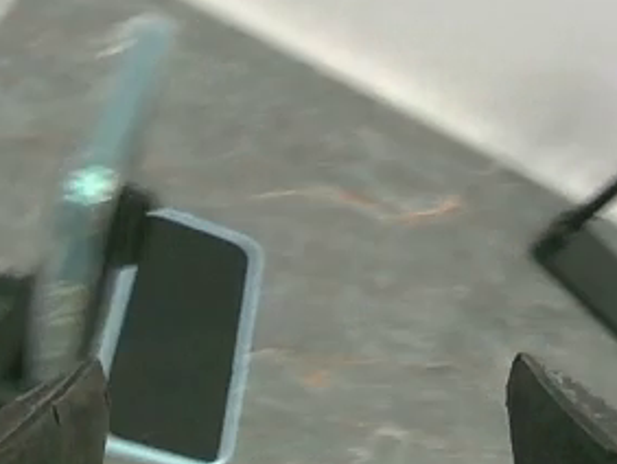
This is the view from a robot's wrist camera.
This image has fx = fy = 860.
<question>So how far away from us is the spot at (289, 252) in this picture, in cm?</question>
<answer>55.0 centimeters.</answer>
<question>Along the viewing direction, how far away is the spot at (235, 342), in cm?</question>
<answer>48.1 centimeters.</answer>
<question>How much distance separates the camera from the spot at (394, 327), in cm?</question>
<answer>55.2 centimeters.</answer>
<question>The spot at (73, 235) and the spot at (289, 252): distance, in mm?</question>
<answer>367 millimeters.</answer>
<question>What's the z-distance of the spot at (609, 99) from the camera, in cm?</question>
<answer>68.2 centimeters.</answer>
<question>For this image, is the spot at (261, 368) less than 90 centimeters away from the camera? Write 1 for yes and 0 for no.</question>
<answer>1</answer>
